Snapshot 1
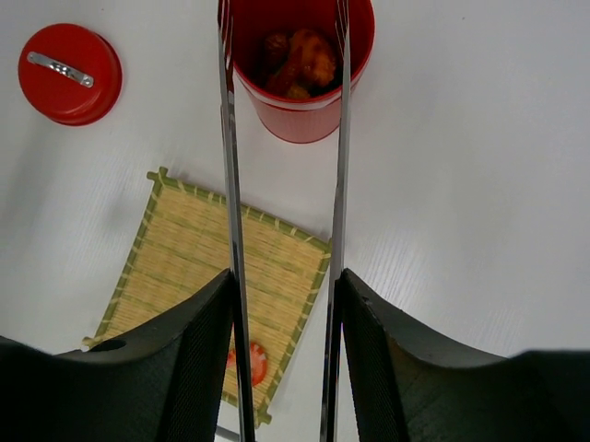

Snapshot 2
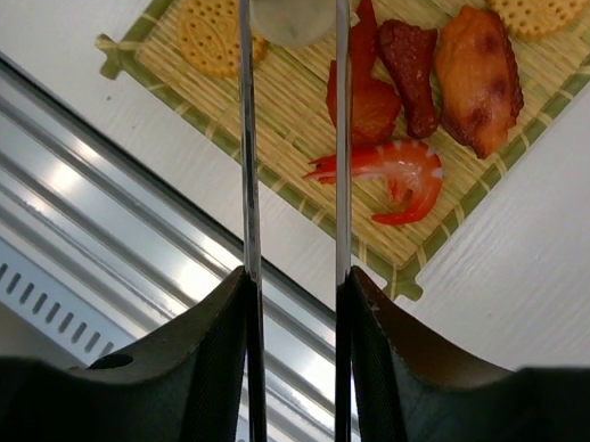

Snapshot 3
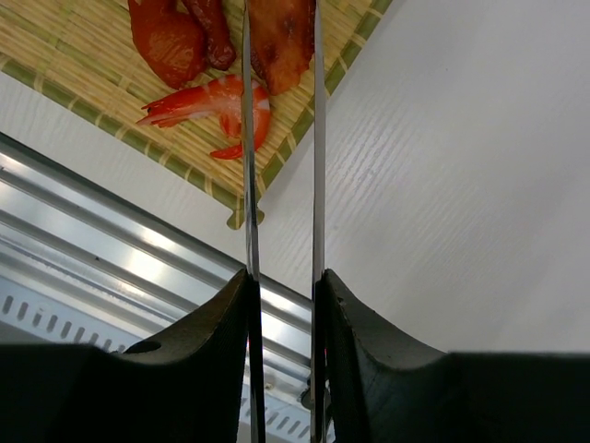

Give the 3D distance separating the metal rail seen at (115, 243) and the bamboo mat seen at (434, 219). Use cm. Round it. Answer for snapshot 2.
20
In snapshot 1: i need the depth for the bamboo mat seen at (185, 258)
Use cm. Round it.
41
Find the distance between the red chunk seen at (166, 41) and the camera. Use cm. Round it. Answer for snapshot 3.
19
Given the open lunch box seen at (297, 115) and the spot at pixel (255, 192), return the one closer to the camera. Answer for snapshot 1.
open lunch box seen at (297, 115)
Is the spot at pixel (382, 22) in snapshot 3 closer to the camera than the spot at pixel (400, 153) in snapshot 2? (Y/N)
Y
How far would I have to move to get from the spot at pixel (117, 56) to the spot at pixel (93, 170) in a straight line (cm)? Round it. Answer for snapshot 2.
8
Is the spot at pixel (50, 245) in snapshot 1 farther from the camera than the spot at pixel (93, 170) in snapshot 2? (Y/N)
Y
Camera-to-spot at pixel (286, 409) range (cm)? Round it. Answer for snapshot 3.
31
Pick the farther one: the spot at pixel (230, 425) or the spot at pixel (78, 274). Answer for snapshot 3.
spot at pixel (78, 274)
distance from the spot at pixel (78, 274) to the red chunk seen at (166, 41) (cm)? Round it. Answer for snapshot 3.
18
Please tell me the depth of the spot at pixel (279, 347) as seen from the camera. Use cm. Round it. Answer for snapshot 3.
29
